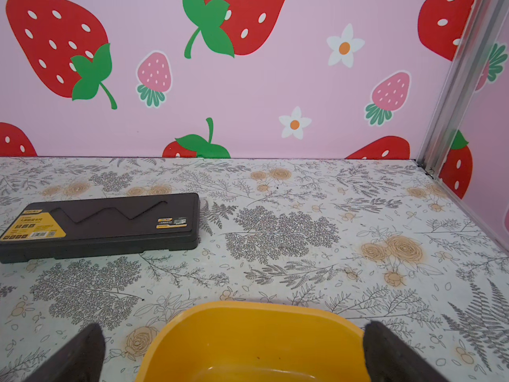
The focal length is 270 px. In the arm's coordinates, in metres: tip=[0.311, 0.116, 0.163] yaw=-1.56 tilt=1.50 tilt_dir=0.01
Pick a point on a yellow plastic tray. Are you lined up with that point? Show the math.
Yellow plastic tray: pixel (245, 365)
Where the gripper would land if it went straight down: below the image
Offset right in the image: about 0.008 m
Offset up in the image: about 0.063 m
Image right, in the arm's axes = (cos(yaw), sin(yaw)) = (cos(-1.56), sin(-1.56)) = (0.011, -1.000)
Image up, in the arm's axes = (-sin(yaw), cos(yaw)) = (1.000, 0.011)
Move = offset right * image right + offset up * image up = 0.008 * (0.011, -1.000) + 0.063 * (1.000, 0.011) = (0.063, -0.007) m
Target = tip + move = (0.311, 0.116) + (0.063, -0.007) = (0.374, 0.109) m
Distance to move = sqrt(0.063^2 + (-0.007)^2) = 0.063 m
Lined up (within 0.02 m)? 0.063 >= 0.02, so no
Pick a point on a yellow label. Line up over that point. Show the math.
Yellow label: pixel (34, 225)
Where the gripper would land if it went straight down: below the image
Offset right in the image: about -0.259 m
Offset up in the image: about 0.221 m
Image right, in the arm's axes = (cos(yaw), sin(yaw)) = (cos(-1.56), sin(-1.56)) = (0.011, -1.000)
Image up, in the arm's axes = (-sin(yaw), cos(yaw)) = (1.000, 0.011)
Move = offset right * image right + offset up * image up = -0.259 * (0.011, -1.000) + 0.221 * (1.000, 0.011) = (0.218, 0.261) m
Target = tip + move = (0.311, 0.116) + (0.218, 0.261) = (0.529, 0.377) m
Distance to move = sqrt(0.218^2 + 0.261^2) = 0.340 m
Lined up before moving (within 0.02 m)? 0.340 >= 0.02, so no
